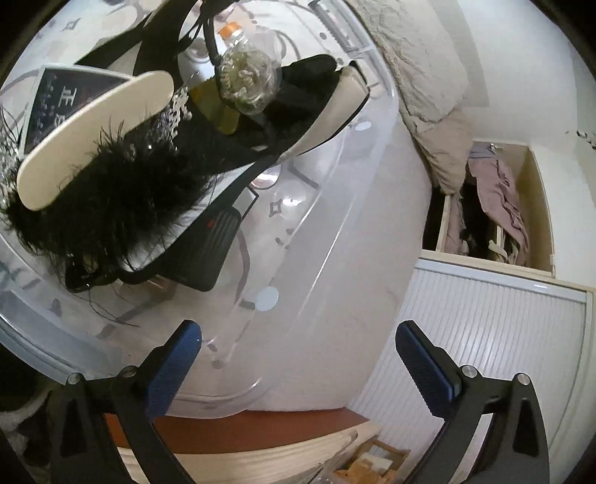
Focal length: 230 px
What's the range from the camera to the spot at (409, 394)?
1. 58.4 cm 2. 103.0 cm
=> 1
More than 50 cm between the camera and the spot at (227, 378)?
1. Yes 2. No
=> 2
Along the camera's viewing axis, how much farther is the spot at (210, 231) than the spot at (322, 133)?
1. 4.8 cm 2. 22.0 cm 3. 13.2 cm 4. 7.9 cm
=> 1
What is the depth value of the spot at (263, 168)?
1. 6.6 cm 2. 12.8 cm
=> 2
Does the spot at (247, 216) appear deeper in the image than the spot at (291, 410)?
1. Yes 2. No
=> 2
